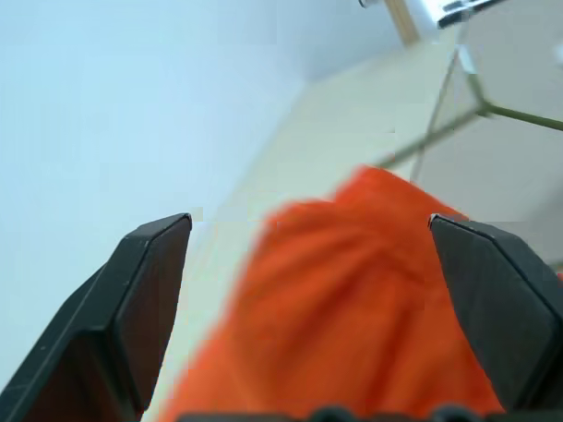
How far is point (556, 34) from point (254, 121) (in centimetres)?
51.0

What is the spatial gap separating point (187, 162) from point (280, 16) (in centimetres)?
44.3

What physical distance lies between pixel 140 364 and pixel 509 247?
7.7cm

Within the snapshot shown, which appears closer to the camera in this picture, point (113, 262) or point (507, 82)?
point (113, 262)

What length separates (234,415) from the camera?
48 mm

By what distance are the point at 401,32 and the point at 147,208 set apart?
605mm

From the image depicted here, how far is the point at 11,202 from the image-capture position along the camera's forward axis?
46.1 cm

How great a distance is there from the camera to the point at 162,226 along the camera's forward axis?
85 millimetres

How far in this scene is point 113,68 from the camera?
569 mm

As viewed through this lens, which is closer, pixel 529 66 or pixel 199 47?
pixel 529 66

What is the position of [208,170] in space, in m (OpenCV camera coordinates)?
(-0.137, -0.076, 0.678)

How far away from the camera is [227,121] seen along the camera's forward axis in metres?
0.72

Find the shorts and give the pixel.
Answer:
[351,298]

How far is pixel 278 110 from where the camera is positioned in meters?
0.82

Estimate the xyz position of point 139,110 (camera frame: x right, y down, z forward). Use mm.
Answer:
(-234, -167, 594)

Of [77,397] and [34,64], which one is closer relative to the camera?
[77,397]

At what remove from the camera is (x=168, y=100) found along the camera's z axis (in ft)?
2.07

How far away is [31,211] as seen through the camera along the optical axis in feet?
1.56
